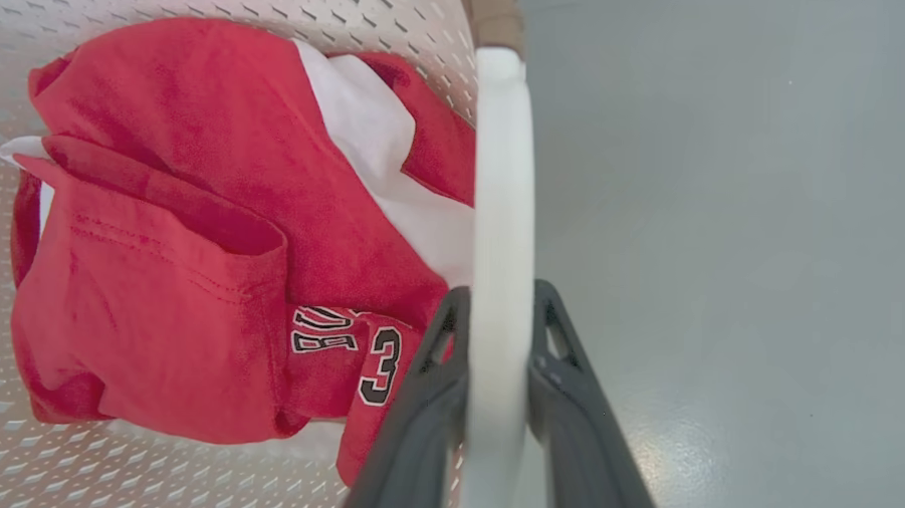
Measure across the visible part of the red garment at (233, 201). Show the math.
True span ≈ 15.7 cm
Edges: (186, 435), (268, 34)
Span in pixels = √((268 − 186)² + (435 − 34)²) = 409 px
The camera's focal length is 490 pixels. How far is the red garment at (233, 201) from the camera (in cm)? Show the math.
Distance = focal length × true span / span in pixels = 490 × 15.7 / 409 = 18.8 cm
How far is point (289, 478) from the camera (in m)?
0.208
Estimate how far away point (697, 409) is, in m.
0.223
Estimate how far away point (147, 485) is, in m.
0.205
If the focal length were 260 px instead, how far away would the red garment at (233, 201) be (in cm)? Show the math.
Distance = focal length × true span / span in pixels = 260 × 15.7 / 409 = 10.0 cm
